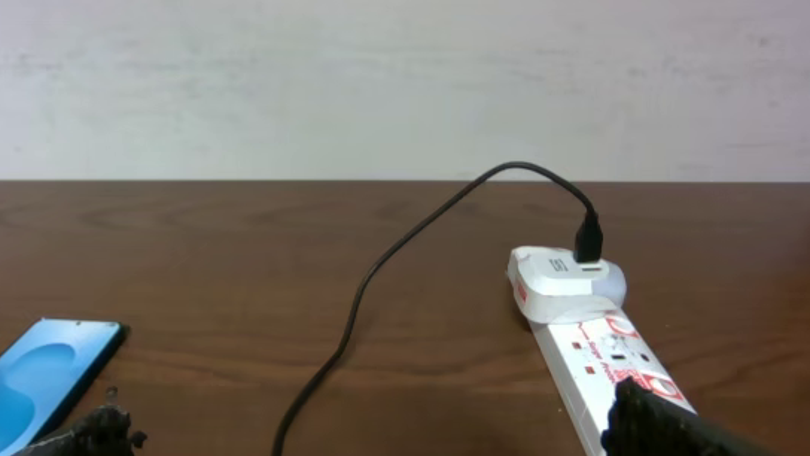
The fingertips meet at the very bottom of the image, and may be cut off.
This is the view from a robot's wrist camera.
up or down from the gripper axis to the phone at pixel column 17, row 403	Down.
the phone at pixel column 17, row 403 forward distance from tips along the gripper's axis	16 centimetres.
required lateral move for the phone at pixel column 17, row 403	Left.
